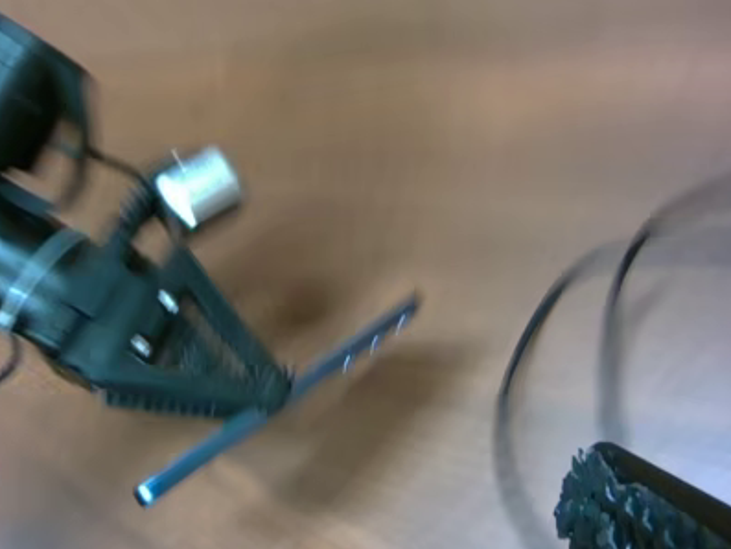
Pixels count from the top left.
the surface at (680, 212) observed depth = 37 centimetres
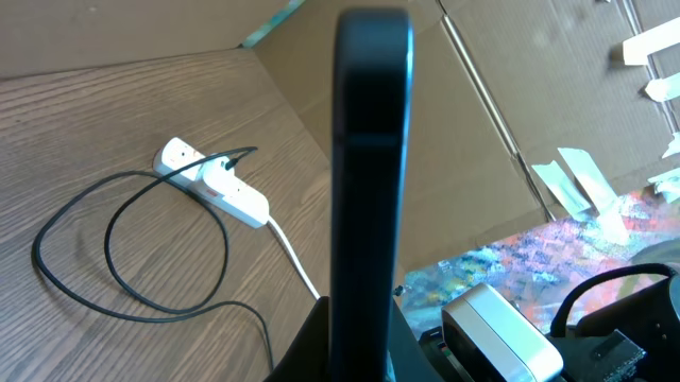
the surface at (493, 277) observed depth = 107 centimetres
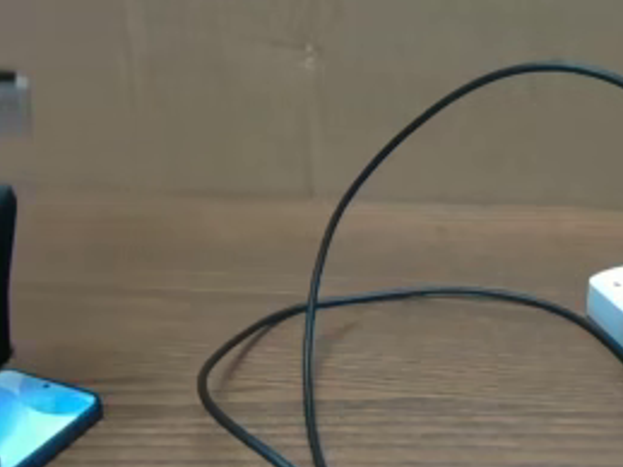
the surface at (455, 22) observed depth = 57 centimetres
